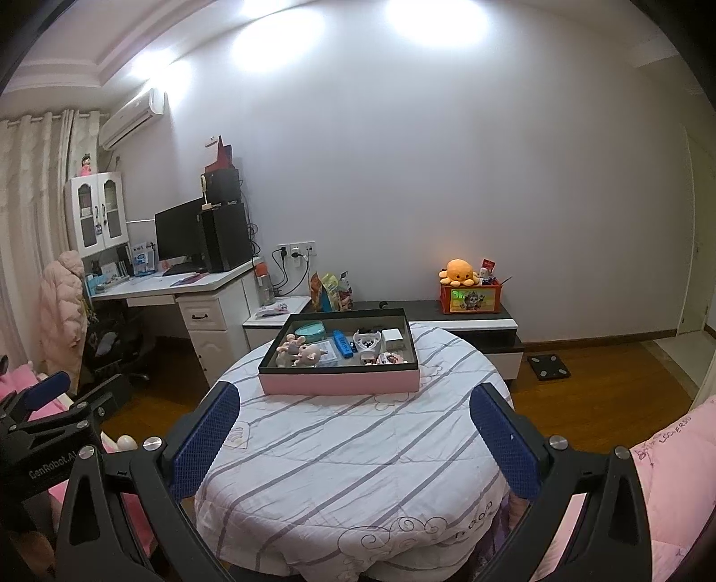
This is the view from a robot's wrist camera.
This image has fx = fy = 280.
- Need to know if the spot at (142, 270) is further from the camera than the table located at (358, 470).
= yep
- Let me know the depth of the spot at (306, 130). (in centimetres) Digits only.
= 135.6
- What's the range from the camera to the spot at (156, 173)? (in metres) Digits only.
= 1.588
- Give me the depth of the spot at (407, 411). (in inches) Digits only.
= 16.0
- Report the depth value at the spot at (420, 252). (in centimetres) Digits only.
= 152.7
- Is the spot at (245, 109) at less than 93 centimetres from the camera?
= nope
